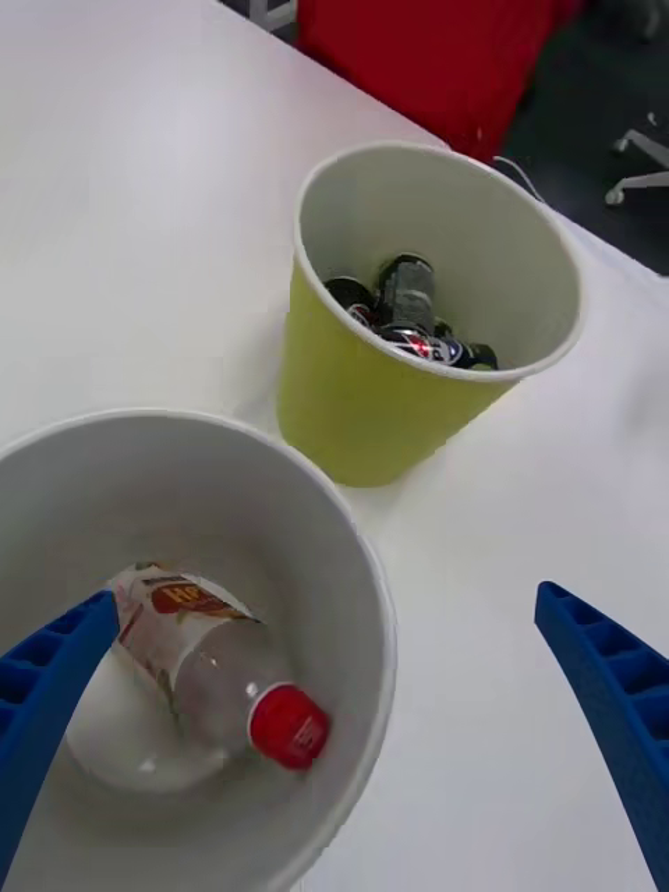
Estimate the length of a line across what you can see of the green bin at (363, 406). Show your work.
Actual span ≈ 18.9 cm
Edges: (290, 306), (579, 334)
Apparent span = √((579 − 290)² + (334 − 306)²) = 290 px
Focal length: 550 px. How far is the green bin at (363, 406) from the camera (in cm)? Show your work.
Depth = focal length × actual span ÷ apparent span = 550 × 18.9 ÷ 290 = 35.8 cm
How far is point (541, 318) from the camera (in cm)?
40.4
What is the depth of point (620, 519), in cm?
57.3
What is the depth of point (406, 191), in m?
0.442
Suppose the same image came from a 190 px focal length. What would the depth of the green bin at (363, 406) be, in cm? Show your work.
Depth = focal length × actual span ÷ apparent span = 190 × 18.9 ÷ 290 = 12.4 cm
